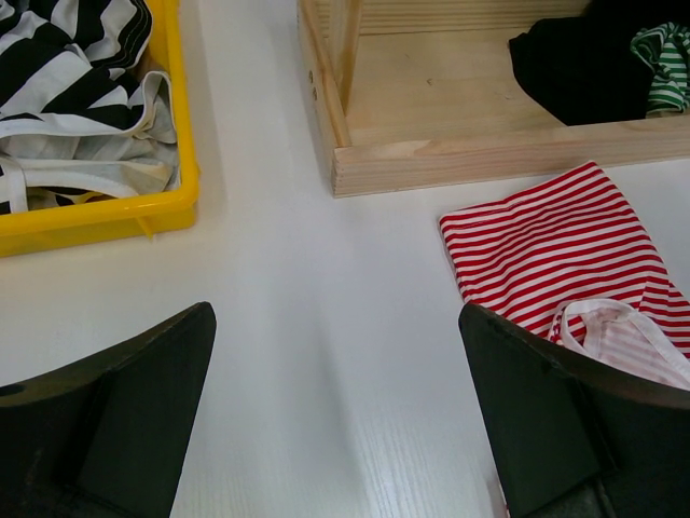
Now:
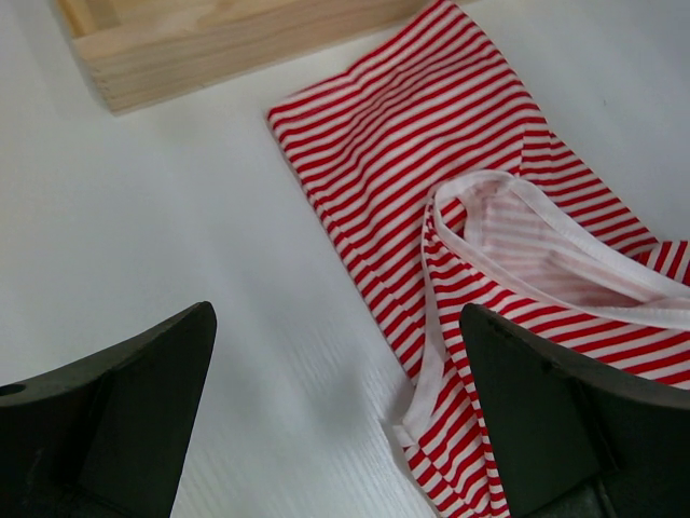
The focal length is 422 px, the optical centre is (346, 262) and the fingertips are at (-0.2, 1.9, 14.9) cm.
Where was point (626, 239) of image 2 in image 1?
out of view
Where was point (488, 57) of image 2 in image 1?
[623, 213]
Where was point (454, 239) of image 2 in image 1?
[576, 346]
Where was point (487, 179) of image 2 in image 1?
[610, 307]
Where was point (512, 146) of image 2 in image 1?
[635, 286]
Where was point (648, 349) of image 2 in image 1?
out of view
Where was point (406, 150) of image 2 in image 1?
[545, 269]
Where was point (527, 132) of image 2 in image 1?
[650, 277]
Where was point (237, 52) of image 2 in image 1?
[431, 173]
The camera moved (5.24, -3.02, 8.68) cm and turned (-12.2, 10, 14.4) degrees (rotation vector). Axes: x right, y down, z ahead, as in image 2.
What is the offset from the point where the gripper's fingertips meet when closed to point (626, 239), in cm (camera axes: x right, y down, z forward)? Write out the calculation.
In image 1: out of view, so can't triangulate
Estimated depth: about 31.0 cm
Right of the camera: about 20.9 cm
Down from the camera: about -1.8 cm
Offset = (right, down, depth) - fingertips = (20.9, -1.8, 31.0) - (-0.2, 1.9, 14.9) = (21.1, -3.7, 16.1) cm
If I closed now, would that point be between the fingertips? no
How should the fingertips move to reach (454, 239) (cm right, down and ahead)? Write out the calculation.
In image 1: (576, 346)
Lens distortion: small, but the shift is too small to rely on once the turn is undone
Estimated depth: about 25.9 cm
Right of the camera = (x - centre x) * depth / focal length = (454 - 346) * 25.9 / 422 = 6.6 cm
Down from the camera = (y - centre y) * depth / focal length = (239 - 262) * 25.9 / 422 = -1.4 cm
Offset = (right, down, depth) - fingertips = (6.6, -1.4, 25.9) - (-0.2, 1.9, 14.9) = (6.8, -3.3, 11.0) cm
If I closed now, would that point be between the fingertips? no
